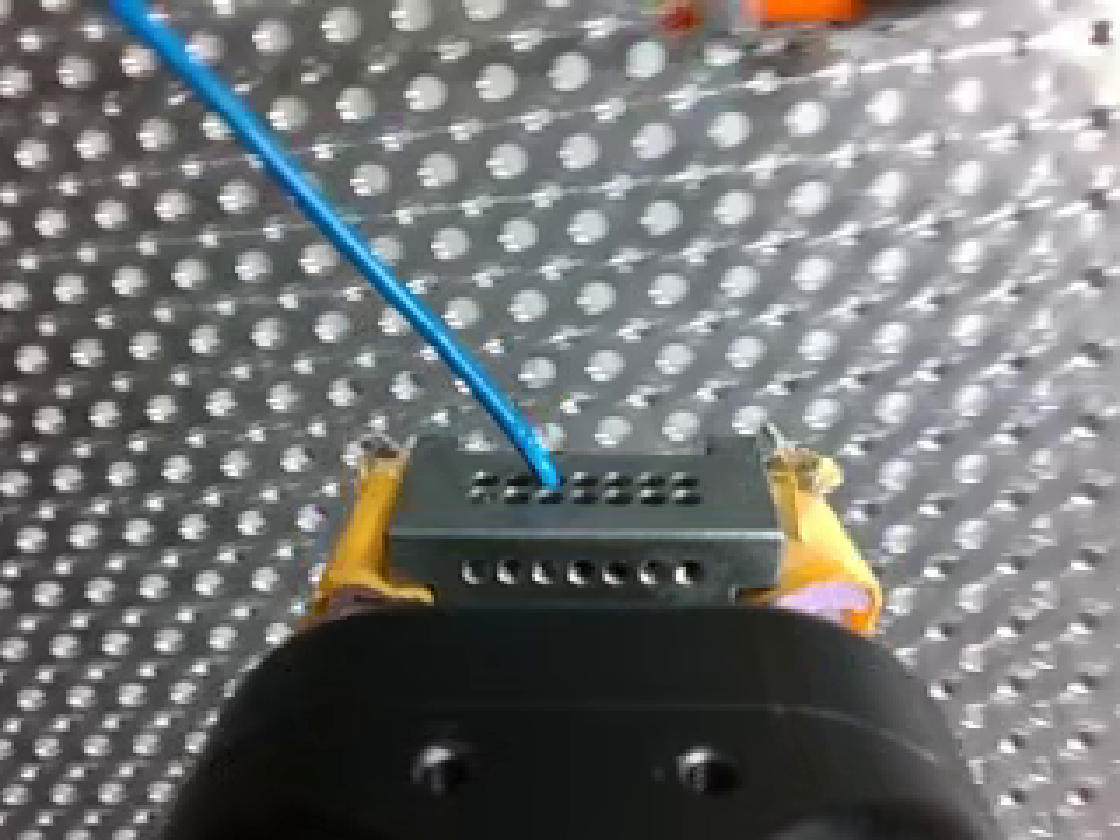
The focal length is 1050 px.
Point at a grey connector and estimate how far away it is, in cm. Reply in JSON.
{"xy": [579, 544], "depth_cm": 11.0}
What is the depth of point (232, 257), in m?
0.315
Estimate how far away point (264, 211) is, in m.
0.310
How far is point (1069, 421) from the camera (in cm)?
31.5
